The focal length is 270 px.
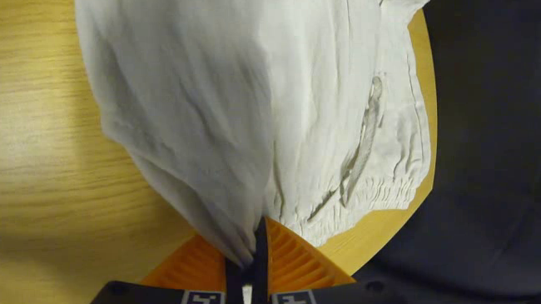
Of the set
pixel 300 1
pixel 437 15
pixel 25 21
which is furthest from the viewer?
pixel 437 15

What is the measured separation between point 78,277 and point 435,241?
61.0 centimetres

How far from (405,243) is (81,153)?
65.2cm

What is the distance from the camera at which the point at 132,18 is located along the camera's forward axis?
8.1 centimetres

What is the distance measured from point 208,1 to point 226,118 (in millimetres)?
63

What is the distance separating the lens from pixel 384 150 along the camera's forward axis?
0.235m

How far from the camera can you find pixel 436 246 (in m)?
0.469

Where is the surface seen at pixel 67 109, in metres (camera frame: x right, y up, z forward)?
(-0.082, 0.015, 0.084)

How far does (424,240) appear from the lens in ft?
1.631

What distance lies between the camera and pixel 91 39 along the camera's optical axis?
7.6 cm

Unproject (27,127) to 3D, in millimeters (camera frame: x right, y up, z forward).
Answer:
(-97, 5, 73)

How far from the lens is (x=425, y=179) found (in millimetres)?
436

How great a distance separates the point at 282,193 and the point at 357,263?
0.227 m

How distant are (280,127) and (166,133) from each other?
67 millimetres

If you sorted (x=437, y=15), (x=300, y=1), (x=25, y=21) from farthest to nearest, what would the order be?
(x=437, y=15)
(x=300, y=1)
(x=25, y=21)

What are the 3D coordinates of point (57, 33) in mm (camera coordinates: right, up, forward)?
(-87, 50, 72)

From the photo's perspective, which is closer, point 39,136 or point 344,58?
point 39,136

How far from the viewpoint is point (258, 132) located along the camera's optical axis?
132mm

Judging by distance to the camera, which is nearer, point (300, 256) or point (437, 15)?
point (300, 256)

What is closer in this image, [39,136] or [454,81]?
[39,136]

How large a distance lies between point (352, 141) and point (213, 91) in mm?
122

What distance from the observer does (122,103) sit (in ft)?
0.292

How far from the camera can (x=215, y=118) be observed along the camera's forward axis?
0.113m
